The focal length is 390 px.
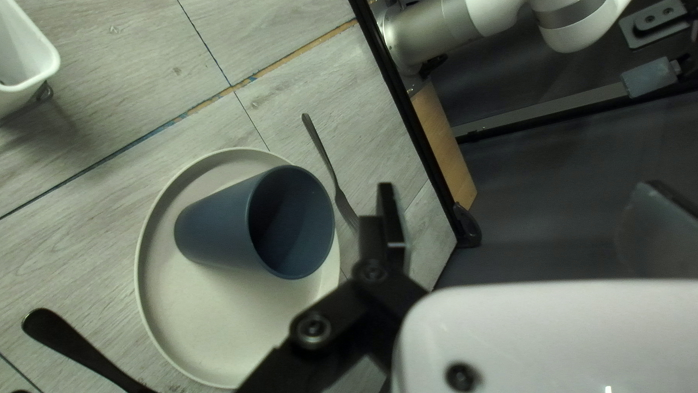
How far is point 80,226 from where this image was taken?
33.2 cm

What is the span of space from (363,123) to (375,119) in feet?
0.108

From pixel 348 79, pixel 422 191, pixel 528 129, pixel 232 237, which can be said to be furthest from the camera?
pixel 528 129

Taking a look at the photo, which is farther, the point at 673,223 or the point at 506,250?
the point at 506,250

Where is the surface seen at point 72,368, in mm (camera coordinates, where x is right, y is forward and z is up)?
(-218, 316, -139)

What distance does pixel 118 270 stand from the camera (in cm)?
34.9

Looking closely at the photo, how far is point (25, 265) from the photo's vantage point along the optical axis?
30.3 centimetres

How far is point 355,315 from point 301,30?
20.44 inches

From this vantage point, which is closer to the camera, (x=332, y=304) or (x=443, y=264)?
(x=332, y=304)

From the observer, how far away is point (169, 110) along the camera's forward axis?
399mm

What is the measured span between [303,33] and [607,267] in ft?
1.871

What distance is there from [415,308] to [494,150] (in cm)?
95.9

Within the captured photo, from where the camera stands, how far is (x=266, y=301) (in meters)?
0.451

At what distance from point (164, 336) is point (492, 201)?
0.691 metres

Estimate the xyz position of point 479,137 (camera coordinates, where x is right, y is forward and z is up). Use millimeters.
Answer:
(350, 1021, 149)

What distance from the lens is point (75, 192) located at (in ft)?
1.089

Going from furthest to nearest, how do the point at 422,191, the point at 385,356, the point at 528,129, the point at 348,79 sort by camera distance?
the point at 528,129 > the point at 422,191 > the point at 348,79 > the point at 385,356

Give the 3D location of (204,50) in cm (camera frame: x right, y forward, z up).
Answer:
(-15.4, 43.4, 15.9)

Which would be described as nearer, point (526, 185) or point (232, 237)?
point (232, 237)

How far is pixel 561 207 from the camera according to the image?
731 millimetres

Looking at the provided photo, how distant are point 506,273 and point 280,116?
481 millimetres

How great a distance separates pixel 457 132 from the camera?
3.450ft

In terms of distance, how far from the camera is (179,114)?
406mm
